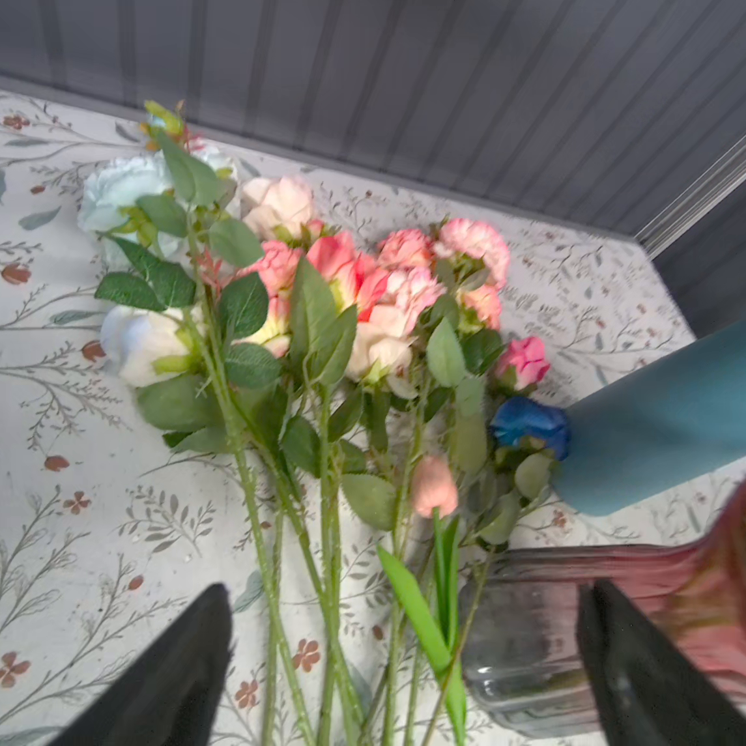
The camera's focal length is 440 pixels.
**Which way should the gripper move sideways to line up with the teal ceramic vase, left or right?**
right

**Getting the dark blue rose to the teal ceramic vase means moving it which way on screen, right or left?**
right

